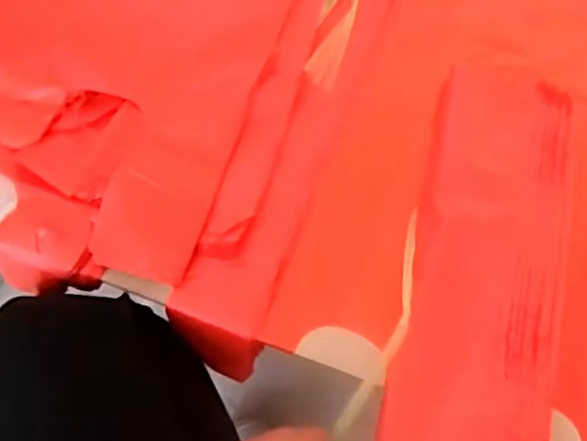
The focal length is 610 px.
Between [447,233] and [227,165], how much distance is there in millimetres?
189

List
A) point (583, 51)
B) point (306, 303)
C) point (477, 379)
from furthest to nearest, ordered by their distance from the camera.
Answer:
point (583, 51), point (306, 303), point (477, 379)

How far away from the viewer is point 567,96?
0.529m

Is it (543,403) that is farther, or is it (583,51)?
(583,51)

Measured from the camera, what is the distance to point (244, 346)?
486 millimetres

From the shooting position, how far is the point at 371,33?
0.566 metres

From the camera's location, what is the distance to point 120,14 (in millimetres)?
546

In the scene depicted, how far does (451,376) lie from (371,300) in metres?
0.085

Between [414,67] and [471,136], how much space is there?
88 mm

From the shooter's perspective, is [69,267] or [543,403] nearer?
[543,403]

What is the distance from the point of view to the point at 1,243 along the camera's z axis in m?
0.515

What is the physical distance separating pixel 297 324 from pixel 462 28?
0.319 m

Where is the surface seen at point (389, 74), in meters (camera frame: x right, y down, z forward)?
(0.089, -0.135, 0.550)

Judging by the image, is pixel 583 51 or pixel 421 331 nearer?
pixel 421 331

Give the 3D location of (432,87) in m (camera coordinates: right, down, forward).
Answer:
(0.127, -0.121, 0.544)

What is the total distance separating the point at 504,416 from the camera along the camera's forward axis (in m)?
0.422

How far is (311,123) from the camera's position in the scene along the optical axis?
527 millimetres

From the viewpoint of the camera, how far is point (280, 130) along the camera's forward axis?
0.525m

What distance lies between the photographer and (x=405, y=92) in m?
0.542

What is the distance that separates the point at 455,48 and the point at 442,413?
1.072 ft

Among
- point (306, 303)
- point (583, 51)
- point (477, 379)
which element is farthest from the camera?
point (583, 51)

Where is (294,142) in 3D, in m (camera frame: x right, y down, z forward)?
(0.002, -0.067, 0.522)

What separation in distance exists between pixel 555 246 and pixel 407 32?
24.2 cm
